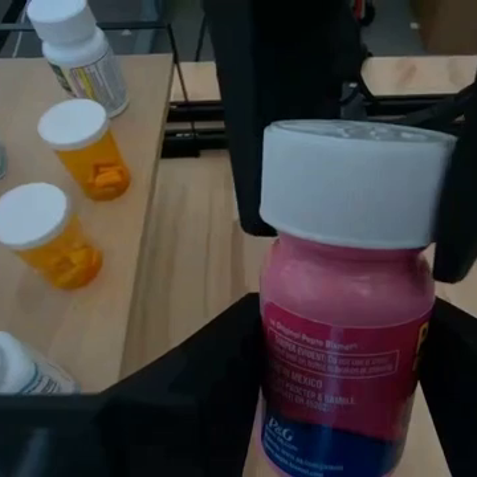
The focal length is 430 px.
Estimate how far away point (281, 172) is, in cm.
8.0
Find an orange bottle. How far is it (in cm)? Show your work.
Position in the image: (76, 133)
Edges: (66, 166), (110, 132)
Size in the image = √((110 - 66)² + (166 - 132)²) = 56 px
Physical size ≈ 4.0 cm
Distance from the camera = focal length × physical size / size in the image = 430 × 4.0 / 56 = 30.7 cm
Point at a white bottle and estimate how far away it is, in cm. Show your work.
Position in the image: (76, 45)
Edges: (52, 68), (107, 42)
Size in the image = √((107 - 52)² + (68 - 42)²) = 61 px
Physical size ≈ 4.8 cm
Distance from the camera = focal length × physical size / size in the image = 430 × 4.8 / 61 = 33.8 cm
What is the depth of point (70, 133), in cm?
28.8
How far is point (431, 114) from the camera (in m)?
0.552
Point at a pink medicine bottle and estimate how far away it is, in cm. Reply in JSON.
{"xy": [351, 172], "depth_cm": 7.3}
